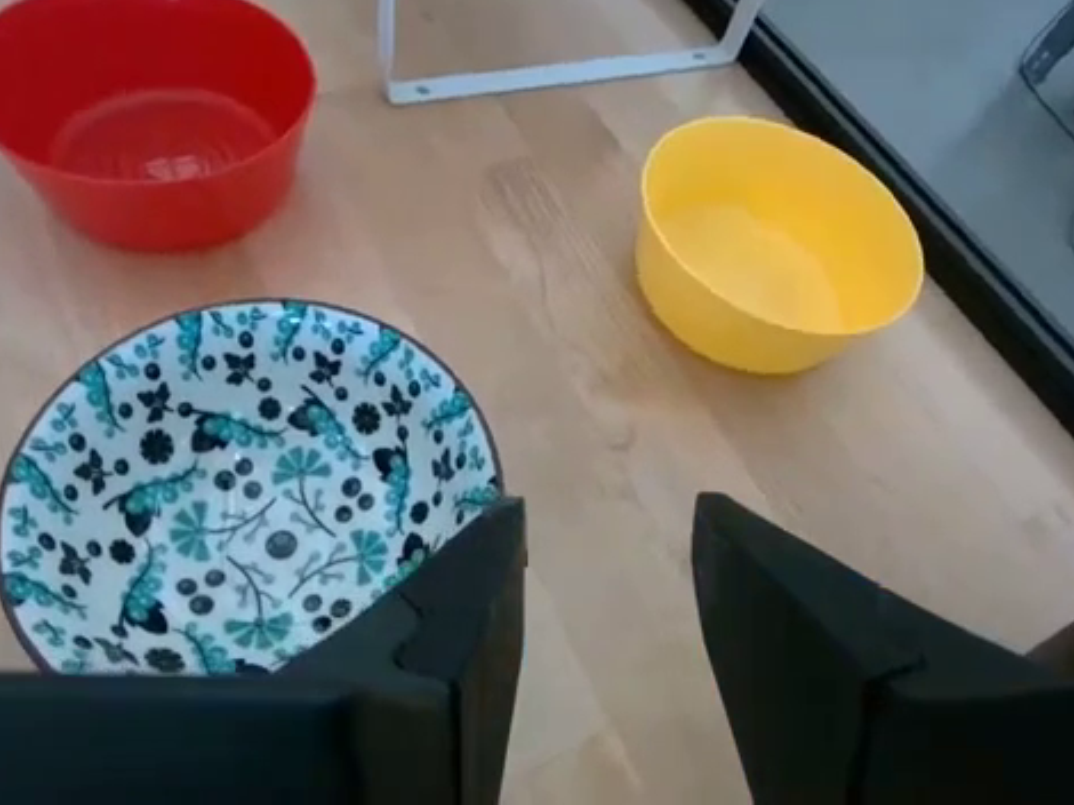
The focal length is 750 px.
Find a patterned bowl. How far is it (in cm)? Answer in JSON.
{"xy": [257, 458], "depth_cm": 23.3}
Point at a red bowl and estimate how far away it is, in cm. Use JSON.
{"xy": [140, 81], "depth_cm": 31.9}
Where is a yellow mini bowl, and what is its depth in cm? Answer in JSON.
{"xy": [780, 257], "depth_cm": 34.6}
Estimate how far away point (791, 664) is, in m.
0.07
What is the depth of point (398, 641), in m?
0.06
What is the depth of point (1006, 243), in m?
1.81
